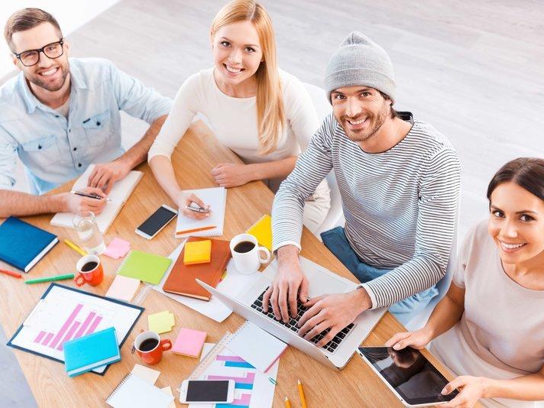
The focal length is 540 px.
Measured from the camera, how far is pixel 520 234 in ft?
4.43

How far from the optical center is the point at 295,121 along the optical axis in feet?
6.94

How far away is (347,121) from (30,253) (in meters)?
1.14

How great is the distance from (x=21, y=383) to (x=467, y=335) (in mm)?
1978

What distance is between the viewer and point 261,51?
2002 mm

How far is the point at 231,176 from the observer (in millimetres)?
2005

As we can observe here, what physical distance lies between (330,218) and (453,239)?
671 millimetres

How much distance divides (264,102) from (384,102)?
0.58 m

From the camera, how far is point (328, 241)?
2.16 meters

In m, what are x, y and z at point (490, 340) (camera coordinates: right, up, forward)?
(0.66, -0.41, 1.63)

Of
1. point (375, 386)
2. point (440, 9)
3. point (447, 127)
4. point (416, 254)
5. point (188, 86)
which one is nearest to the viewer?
point (375, 386)

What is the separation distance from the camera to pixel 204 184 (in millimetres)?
2041

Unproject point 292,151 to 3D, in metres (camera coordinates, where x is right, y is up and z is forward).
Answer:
(0.09, 0.22, 2.28)

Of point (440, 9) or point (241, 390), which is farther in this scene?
point (440, 9)

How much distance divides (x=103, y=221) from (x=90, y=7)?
354cm

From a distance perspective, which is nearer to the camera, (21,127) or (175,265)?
(175,265)

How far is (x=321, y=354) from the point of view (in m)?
1.39

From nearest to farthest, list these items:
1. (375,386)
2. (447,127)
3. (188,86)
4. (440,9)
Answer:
(375,386) < (188,86) < (447,127) < (440,9)

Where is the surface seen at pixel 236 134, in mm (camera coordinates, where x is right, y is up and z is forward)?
(-143, 278, 2179)

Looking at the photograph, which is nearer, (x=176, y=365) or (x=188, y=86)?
(x=176, y=365)

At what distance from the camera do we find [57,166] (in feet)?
7.99

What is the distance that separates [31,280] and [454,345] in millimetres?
1383

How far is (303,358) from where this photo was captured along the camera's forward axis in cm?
150
